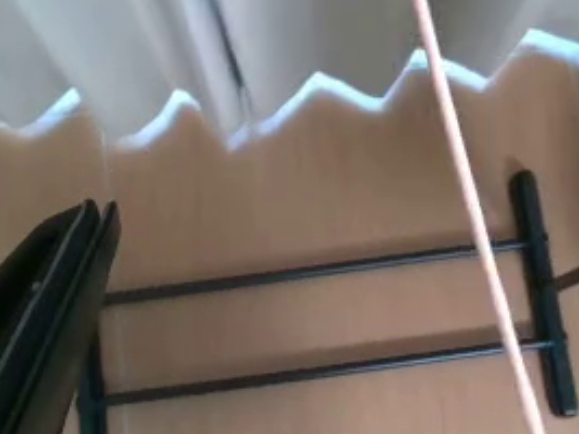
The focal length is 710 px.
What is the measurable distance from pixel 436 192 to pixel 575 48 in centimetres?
36.8

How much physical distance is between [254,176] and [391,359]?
15.22 inches

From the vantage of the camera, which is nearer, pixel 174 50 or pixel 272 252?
pixel 174 50

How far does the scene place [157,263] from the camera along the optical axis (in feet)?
3.994

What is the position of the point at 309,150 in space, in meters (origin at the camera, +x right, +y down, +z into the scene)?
(0.036, -0.116, 1.255)

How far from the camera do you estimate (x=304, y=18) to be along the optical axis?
102.5 centimetres

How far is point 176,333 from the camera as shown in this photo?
118.5 centimetres

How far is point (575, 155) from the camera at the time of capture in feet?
4.030

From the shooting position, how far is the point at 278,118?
1.274 metres

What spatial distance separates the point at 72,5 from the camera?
87.3cm

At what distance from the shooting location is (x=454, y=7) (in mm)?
1092

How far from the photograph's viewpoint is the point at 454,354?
1.142 metres

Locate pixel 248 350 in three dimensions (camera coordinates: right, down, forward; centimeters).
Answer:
(-6.6, 21.7, 117.1)

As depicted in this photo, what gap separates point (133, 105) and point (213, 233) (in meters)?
0.246

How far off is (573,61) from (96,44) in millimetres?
823

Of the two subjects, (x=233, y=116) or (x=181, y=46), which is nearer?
(x=181, y=46)

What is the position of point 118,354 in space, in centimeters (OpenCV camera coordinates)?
(-27.9, 22.5, 118.1)

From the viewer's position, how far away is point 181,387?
1156 mm

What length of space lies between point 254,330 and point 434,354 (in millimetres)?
296

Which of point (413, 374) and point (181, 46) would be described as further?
point (413, 374)

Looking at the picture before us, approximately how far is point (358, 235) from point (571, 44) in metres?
0.505
